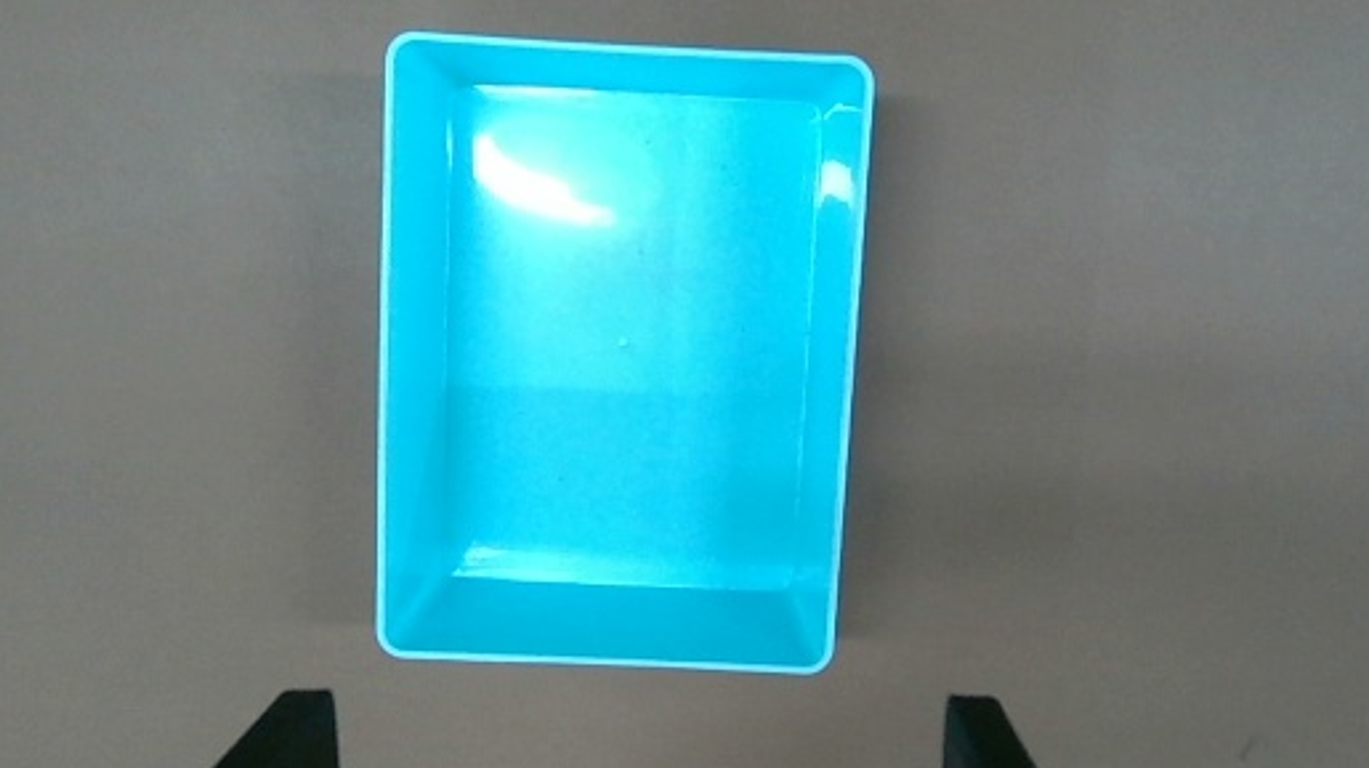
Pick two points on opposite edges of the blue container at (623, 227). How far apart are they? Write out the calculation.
Real size ≈ 32.6 cm
Edge pixels: (607, 661), (631, 45)
Size in the image = √((631 − 607)² + (661 − 45)²) = 616 px
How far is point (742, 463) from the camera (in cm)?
63.9
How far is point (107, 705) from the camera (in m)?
0.645
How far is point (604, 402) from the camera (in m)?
0.631
